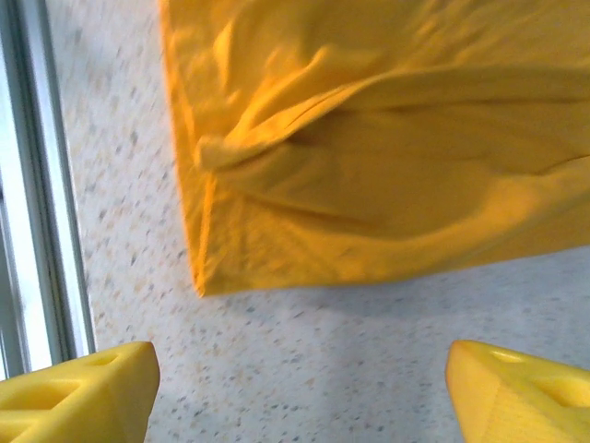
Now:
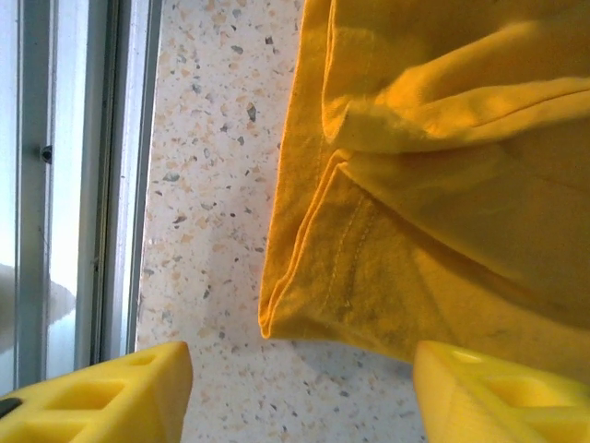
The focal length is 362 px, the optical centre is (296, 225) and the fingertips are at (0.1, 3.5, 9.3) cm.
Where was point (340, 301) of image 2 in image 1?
[240, 257]
